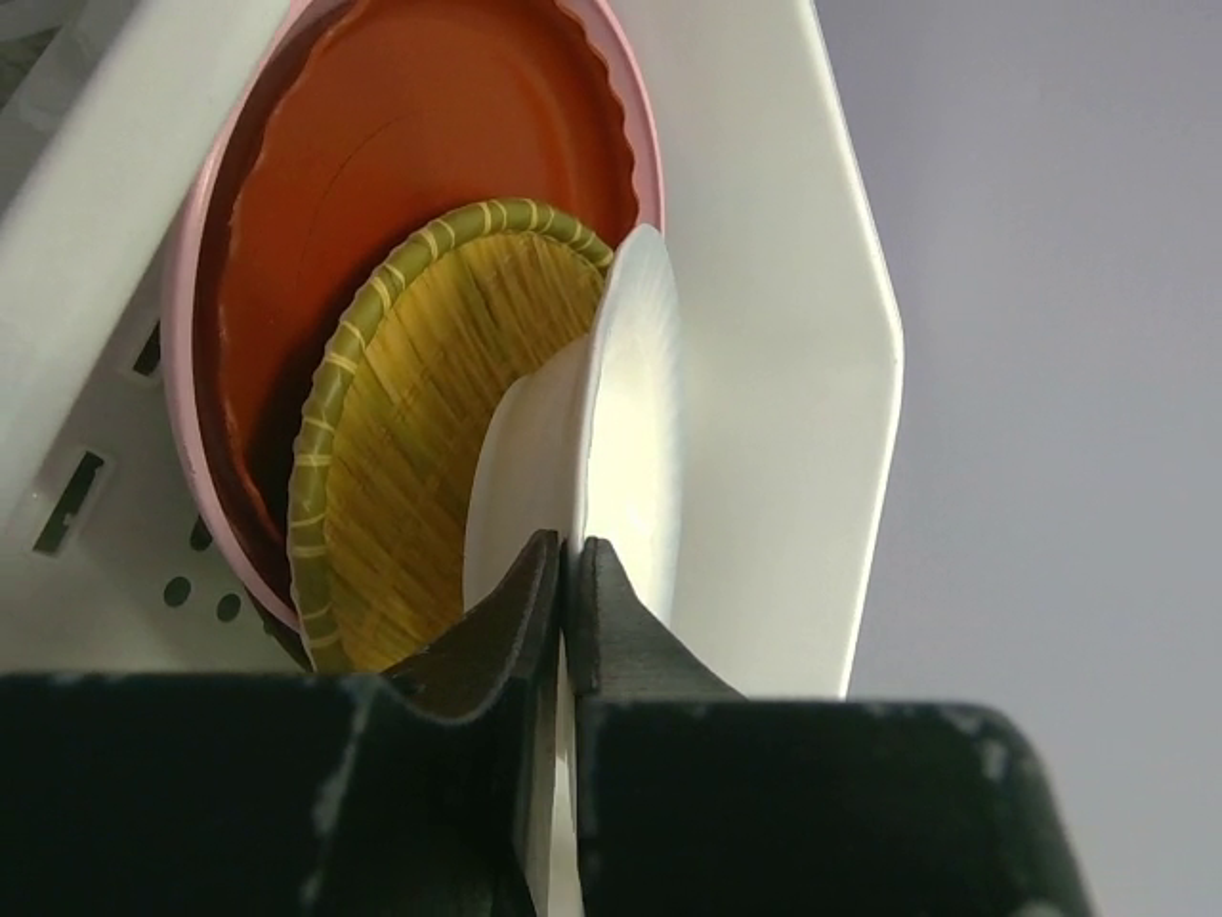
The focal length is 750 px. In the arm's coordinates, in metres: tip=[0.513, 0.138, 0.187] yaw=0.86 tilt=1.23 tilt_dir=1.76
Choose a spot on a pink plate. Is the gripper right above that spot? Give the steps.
Pink plate: pixel (182, 383)
Where the gripper would land: (363, 528)
Gap right in the picture ≈ -0.046 m
Gap up in the picture ≈ 0.033 m
Picture right, in the arm's axes = (cos(yaw), sin(yaw)) = (cos(0.86), sin(0.86)) = (0.652, 0.758)
Picture up, in the arm's axes = (-sin(yaw), cos(yaw)) = (-0.758, 0.652)
Move = gap right * picture right + gap up * picture up = -0.046 * (0.652, 0.758) + 0.033 * (-0.758, 0.652) = (-0.055, -0.013) m
New position = tip + move = (0.513, 0.138) + (-0.055, -0.013) = (0.458, 0.125) m
Length of the move = sqrt((-0.055)^2 + (-0.013)^2) = 0.057 m
Lined up (within 0.02 m)? 0.057 >= 0.02, so no
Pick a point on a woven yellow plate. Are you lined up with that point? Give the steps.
Woven yellow plate: pixel (421, 421)
Where the gripper would land: (363, 528)
Gap right in the picture ≈ 0.018 m
Gap up in the picture ≈ 0.026 m
Picture right, in the arm's axes = (cos(yaw), sin(yaw)) = (cos(0.86), sin(0.86)) = (0.652, 0.758)
Picture up, in the arm's axes = (-sin(yaw), cos(yaw)) = (-0.758, 0.652)
Move = gap right * picture right + gap up * picture up = 0.018 * (0.652, 0.758) + 0.026 * (-0.758, 0.652) = (-0.008, 0.031) m
New position = tip + move = (0.513, 0.138) + (-0.008, 0.031) = (0.505, 0.169) m
Length of the move = sqrt((-0.008)^2 + 0.031^2) = 0.032 m
Lined up (within 0.02 m)? 0.032 >= 0.02, so no
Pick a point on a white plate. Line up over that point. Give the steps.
White plate: pixel (640, 440)
Where the gripper would land: (363, 528)
Gap right in the picture ≈ 0.106 m
Gap up in the picture ≈ 0.020 m
Picture right, in the arm's axes = (cos(yaw), sin(yaw)) = (cos(0.86), sin(0.86)) = (0.652, 0.758)
Picture up, in the arm's axes = (-sin(yaw), cos(yaw)) = (-0.758, 0.652)
Move = gap right * picture right + gap up * picture up = 0.106 * (0.652, 0.758) + 0.020 * (-0.758, 0.652) = (0.054, 0.093) m
New position = tip + move = (0.513, 0.138) + (0.054, 0.093) = (0.567, 0.231) m
Length of the move = sqrt(0.054^2 + 0.093^2) = 0.108 m
Lined up to begin with (within 0.02 m)? 0.108 >= 0.02, so no
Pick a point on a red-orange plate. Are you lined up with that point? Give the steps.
Red-orange plate: pixel (421, 134)
Where the gripper would land: (363, 528)
Gap right in the picture ≈ 0.014 m
Gap up in the picture ≈ 0.097 m
Picture right, in the arm's axes = (cos(yaw), sin(yaw)) = (cos(0.86), sin(0.86)) = (0.652, 0.758)
Picture up, in the arm's axes = (-sin(yaw), cos(yaw)) = (-0.758, 0.652)
Move = gap right * picture right + gap up * picture up = 0.014 * (0.652, 0.758) + 0.097 * (-0.758, 0.652) = (-0.064, 0.074) m
New position = tip + move = (0.513, 0.138) + (-0.064, 0.074) = (0.449, 0.212) m
Length of the move = sqrt((-0.064)^2 + 0.074^2) = 0.098 m
Lined up (within 0.02 m)? 0.098 >= 0.02, so no
